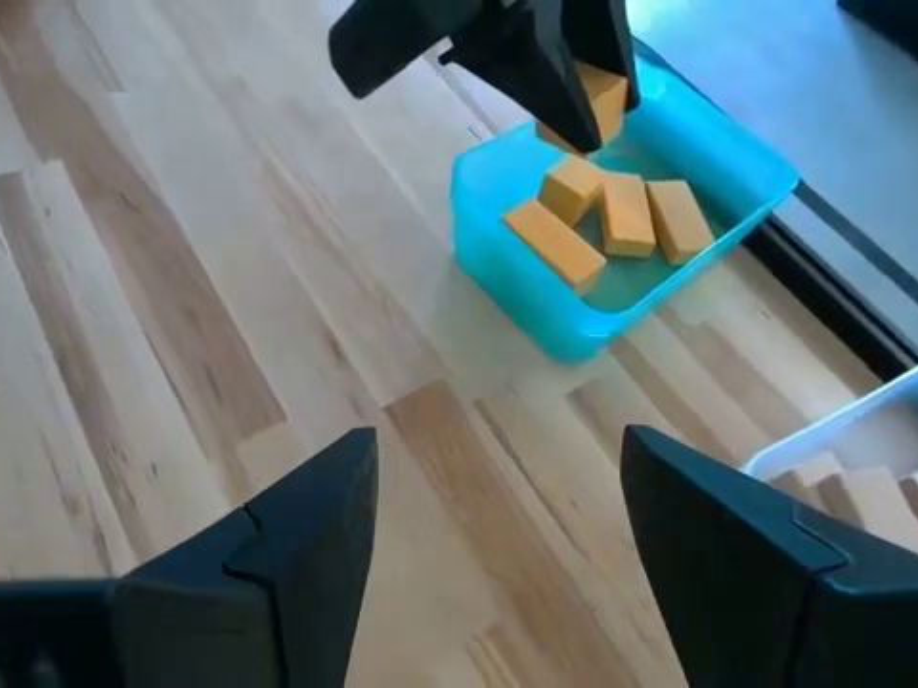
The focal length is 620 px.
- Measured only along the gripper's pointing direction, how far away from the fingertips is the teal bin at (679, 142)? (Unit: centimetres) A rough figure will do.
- about 35 cm
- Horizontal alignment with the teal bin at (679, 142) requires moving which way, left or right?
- right
